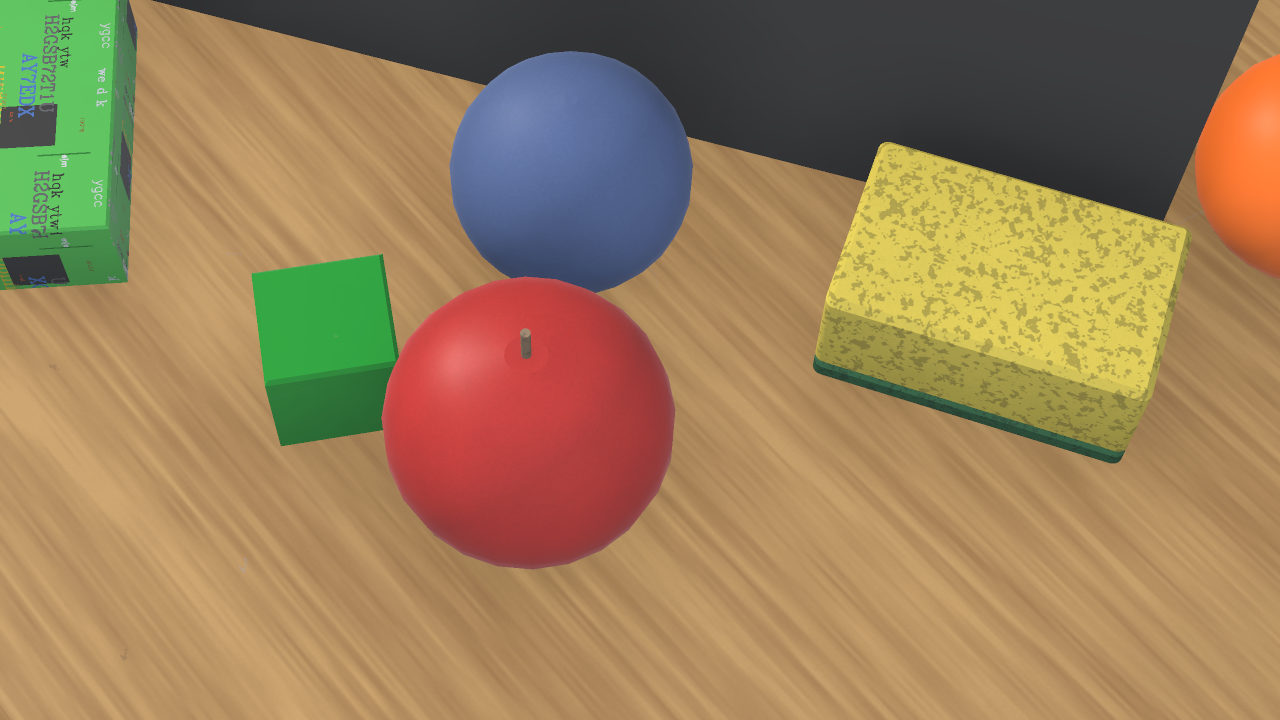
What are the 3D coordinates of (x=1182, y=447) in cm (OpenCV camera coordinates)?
(14.9, 2.4, 57.2)

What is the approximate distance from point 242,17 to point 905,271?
22.4cm

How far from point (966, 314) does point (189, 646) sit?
0.22m

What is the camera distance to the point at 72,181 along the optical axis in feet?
1.88

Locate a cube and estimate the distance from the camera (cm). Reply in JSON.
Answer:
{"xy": [326, 347], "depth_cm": 54.1}

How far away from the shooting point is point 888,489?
0.56 m

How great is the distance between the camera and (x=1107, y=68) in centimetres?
54.2

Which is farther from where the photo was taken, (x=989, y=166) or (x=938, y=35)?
(x=989, y=166)

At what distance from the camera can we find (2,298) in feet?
1.92

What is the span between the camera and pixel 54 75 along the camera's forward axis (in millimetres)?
590

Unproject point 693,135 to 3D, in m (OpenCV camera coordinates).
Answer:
(0.016, -0.067, 0.619)

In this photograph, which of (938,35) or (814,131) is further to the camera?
(814,131)

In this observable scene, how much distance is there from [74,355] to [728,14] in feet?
0.67

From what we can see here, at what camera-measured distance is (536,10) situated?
591 mm

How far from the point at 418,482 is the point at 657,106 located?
123 millimetres

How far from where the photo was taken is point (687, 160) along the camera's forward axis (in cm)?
56.3

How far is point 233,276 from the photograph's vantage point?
0.59 meters

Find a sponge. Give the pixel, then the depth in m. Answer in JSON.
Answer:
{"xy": [1002, 302], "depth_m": 0.549}
